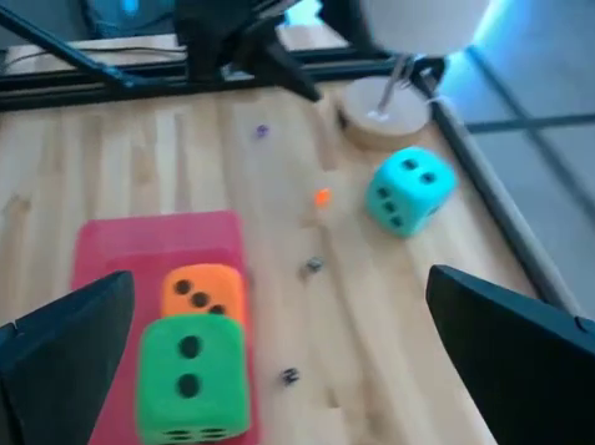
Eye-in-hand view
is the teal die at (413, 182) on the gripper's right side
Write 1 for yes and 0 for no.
1
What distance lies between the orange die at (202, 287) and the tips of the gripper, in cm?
30.8 centimetres
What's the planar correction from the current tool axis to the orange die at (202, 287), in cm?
6.0 centimetres left; 14.8 centimetres down
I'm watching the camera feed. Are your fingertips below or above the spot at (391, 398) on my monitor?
above
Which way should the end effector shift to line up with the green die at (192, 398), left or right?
left
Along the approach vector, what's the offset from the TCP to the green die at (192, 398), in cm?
12.0 centimetres
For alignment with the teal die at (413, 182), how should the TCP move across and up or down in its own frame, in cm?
18.3 centimetres right; 7.2 centimetres down
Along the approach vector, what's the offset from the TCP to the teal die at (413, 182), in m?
0.380 metres
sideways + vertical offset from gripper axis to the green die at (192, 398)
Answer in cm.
5.1 centimetres left; 15.3 centimetres down
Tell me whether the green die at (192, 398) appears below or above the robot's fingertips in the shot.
below
